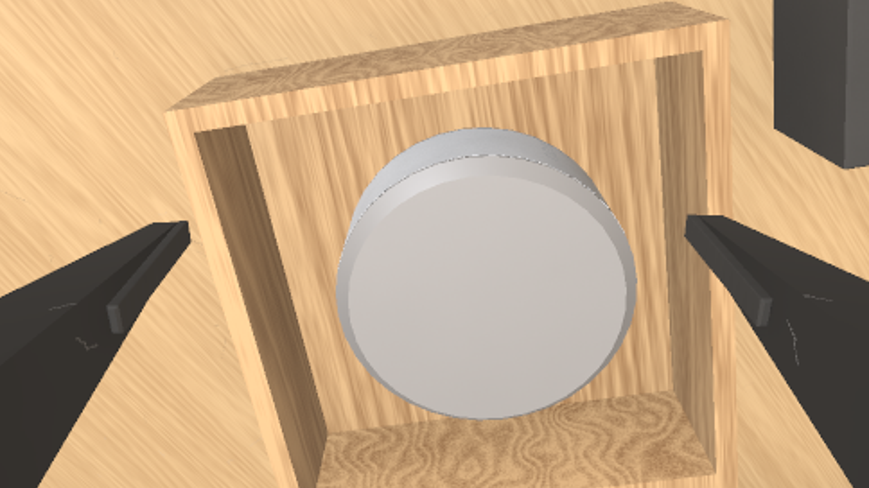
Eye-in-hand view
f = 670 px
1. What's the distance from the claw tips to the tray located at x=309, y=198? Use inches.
Around 3.1 inches
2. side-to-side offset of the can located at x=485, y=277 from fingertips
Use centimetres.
1.4 centimetres to the right
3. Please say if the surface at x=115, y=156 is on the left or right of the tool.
Left
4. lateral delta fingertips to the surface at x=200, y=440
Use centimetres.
8.7 centimetres to the left
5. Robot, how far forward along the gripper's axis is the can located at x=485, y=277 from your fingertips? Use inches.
Around 1.1 inches
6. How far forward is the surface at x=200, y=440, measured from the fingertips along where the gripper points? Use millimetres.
Around 67 millimetres
